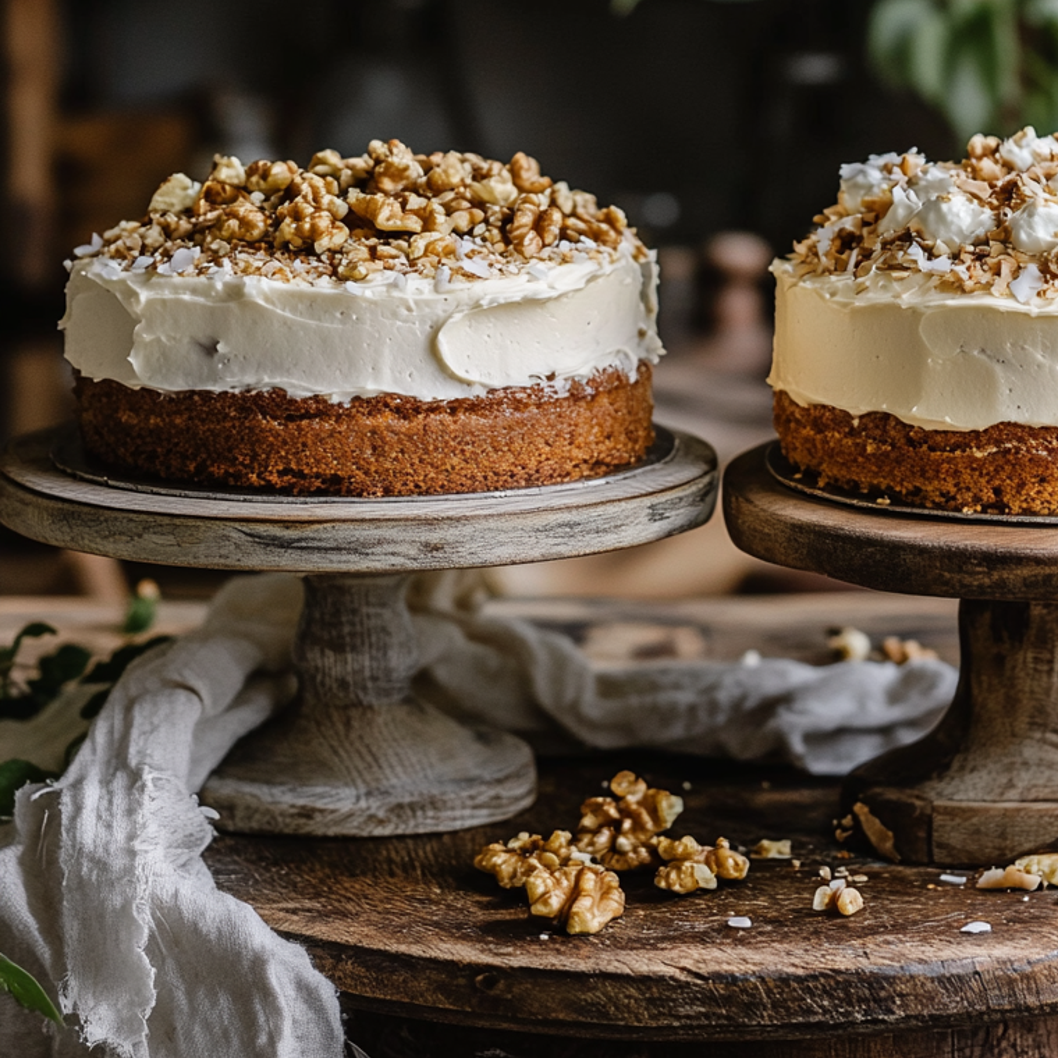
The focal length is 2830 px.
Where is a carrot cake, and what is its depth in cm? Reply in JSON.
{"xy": [365, 329], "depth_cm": 103.6}
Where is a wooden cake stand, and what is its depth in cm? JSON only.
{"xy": [1054, 666], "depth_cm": 106.2}
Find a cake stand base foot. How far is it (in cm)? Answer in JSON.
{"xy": [1050, 755], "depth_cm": 105.7}
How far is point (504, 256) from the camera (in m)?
1.061
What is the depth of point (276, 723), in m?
1.142
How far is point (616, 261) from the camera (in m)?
1.087
